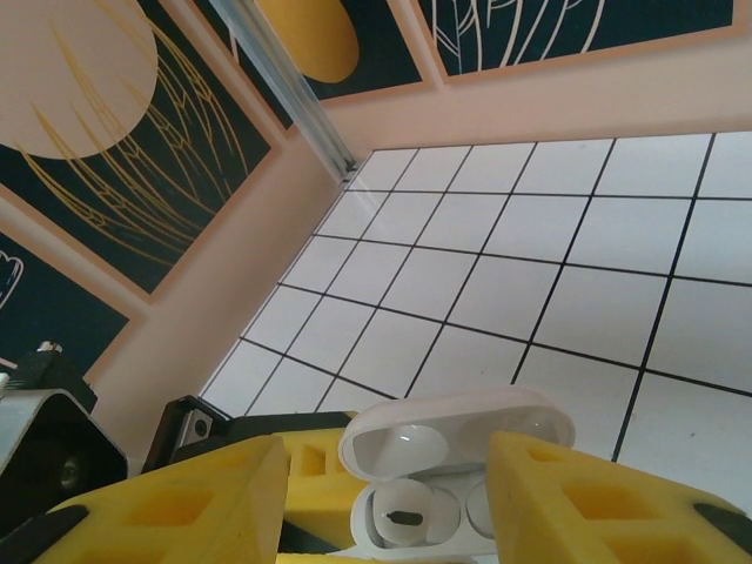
* **lateral move to align with the charging case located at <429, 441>:** right: 0.012 meters
* **sideways and up-down gripper shift to the earbud located at <414, 514>:** right: 0.008 meters and down: 0.032 meters
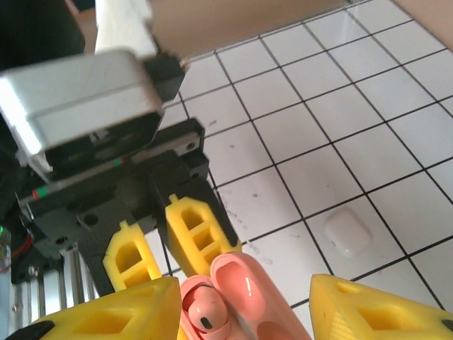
* **lateral move to align with the pink earbud located at <207, 313>:** left: 0.014 meters
